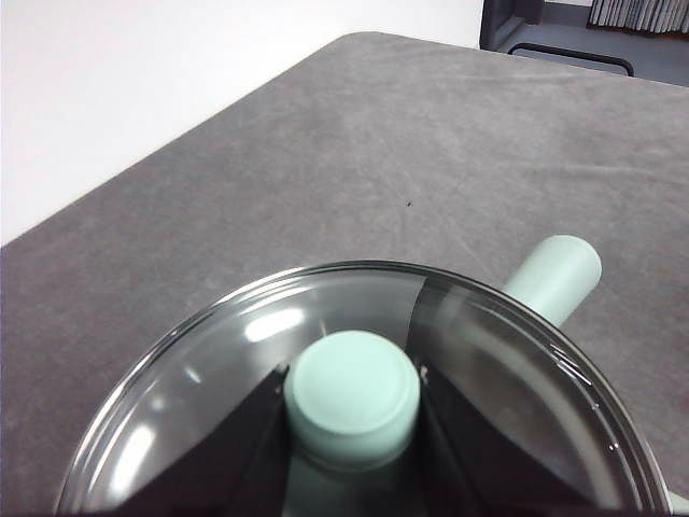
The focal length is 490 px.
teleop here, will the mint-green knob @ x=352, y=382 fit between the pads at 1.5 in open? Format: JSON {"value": true}
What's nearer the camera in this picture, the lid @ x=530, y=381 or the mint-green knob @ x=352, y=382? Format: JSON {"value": "mint-green knob"}
